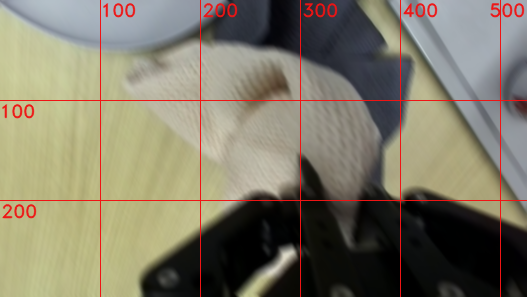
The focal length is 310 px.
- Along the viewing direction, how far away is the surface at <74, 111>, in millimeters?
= 292
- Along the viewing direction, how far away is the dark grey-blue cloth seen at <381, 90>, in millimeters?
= 244
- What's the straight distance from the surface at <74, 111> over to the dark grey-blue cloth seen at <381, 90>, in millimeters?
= 278
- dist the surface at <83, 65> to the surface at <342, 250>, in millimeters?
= 281
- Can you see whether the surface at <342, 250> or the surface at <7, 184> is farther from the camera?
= surface at <7, 184>
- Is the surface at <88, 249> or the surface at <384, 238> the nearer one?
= surface at <384, 238>
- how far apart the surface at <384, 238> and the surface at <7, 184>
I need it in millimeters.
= 395
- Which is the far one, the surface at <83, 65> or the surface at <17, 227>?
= surface at <17, 227>
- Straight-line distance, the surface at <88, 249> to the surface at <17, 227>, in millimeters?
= 82
